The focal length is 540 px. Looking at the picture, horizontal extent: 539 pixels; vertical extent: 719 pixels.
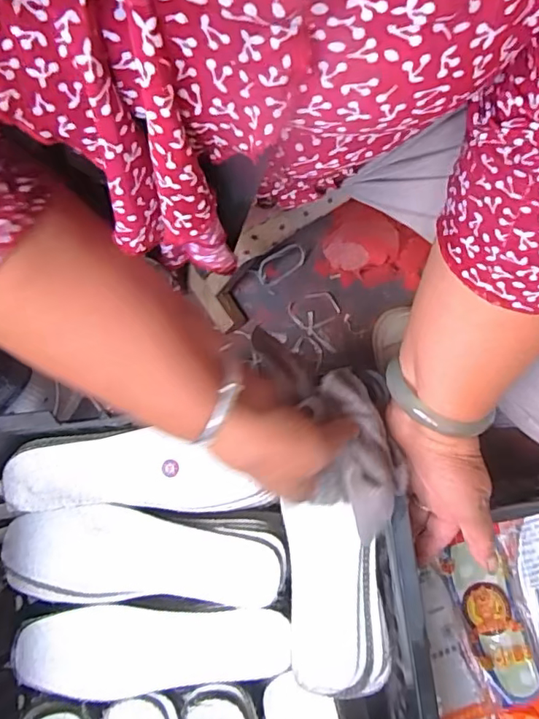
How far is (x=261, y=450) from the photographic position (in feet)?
1.006

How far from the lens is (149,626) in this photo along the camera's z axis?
45.7cm

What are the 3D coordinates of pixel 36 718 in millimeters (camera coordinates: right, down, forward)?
(-187, 289, 437)

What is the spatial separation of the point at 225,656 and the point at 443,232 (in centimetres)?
37.0

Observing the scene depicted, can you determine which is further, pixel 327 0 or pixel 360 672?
pixel 360 672

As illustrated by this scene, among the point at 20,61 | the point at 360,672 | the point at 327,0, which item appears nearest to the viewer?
the point at 327,0

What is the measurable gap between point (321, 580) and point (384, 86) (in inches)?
14.76

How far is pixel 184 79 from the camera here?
18.5cm

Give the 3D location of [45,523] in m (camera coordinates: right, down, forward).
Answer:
(-0.187, 0.137, 0.454)

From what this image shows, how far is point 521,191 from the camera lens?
0.790 feet

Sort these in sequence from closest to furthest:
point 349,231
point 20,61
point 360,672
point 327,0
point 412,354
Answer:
point 327,0
point 20,61
point 412,354
point 360,672
point 349,231

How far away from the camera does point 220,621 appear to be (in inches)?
17.72

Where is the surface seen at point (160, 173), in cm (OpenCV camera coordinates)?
(-4.4, -7.5, 21.9)

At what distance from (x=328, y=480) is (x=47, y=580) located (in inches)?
10.50

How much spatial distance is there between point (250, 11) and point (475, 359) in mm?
224

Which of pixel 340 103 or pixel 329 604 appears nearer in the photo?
pixel 340 103

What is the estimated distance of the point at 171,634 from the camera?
17.89 inches

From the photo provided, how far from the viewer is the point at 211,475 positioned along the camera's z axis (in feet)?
1.461

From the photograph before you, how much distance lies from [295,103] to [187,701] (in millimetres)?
457

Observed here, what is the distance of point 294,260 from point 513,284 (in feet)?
1.527

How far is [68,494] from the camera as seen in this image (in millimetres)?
454

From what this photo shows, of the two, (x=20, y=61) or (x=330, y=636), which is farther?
(x=330, y=636)

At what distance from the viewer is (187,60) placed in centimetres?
17.7
